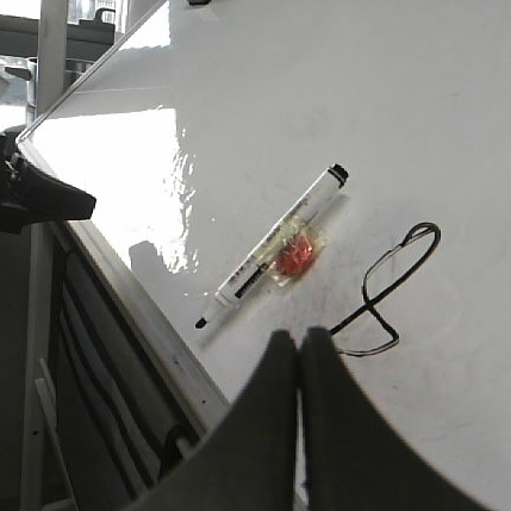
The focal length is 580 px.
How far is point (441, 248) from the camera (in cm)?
32.7
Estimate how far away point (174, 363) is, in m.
0.389
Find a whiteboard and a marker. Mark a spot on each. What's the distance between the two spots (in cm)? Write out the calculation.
Whiteboard: pixel (485, 81), depth ≈ 39.6 cm
Marker: pixel (323, 189), depth ≈ 38.1 cm
Offset in the image plane ≈ 13.2 cm
Depth offset = 39.6 - 38.1 = 1.5 cm
Distance = √(offset in the image plane² + depth offset²) = √(13.2² + 1.5²) = 13.3 cm
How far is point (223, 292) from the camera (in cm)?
37.3
